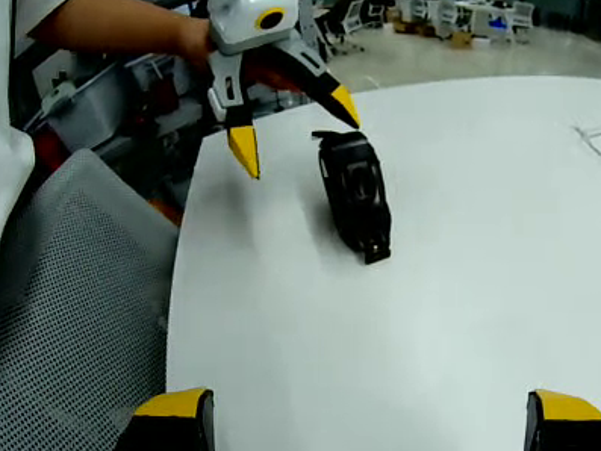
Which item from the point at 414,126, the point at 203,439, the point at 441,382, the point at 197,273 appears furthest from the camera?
the point at 414,126

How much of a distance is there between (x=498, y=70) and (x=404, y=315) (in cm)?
336.7

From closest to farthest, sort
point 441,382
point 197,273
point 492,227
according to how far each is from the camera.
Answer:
point 441,382 → point 492,227 → point 197,273

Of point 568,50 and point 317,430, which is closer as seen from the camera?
point 317,430

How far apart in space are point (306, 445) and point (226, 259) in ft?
0.615

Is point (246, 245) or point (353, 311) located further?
point (246, 245)

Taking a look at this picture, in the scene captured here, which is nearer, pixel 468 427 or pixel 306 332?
pixel 468 427

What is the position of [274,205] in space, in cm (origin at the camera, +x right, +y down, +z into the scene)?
(-2.9, -2.2, 35.1)

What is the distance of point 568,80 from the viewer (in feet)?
1.740

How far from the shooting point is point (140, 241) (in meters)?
0.331

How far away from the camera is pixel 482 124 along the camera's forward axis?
401mm

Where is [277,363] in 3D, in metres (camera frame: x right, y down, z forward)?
(-0.019, 0.098, 0.214)

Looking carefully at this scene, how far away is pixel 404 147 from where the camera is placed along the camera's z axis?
38.5cm

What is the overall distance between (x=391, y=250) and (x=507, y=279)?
0.103 meters

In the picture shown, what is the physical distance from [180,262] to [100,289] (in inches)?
3.82

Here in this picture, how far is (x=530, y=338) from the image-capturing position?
6.83 inches

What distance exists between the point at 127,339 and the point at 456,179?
1.219 feet

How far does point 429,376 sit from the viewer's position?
18.0 centimetres

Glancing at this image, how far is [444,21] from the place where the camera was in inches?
134.33

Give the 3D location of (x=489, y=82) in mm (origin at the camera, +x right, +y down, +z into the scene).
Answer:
(379, -309, 537)

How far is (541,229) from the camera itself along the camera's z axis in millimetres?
240

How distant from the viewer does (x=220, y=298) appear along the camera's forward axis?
27.1 cm

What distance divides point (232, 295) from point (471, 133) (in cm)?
36.8
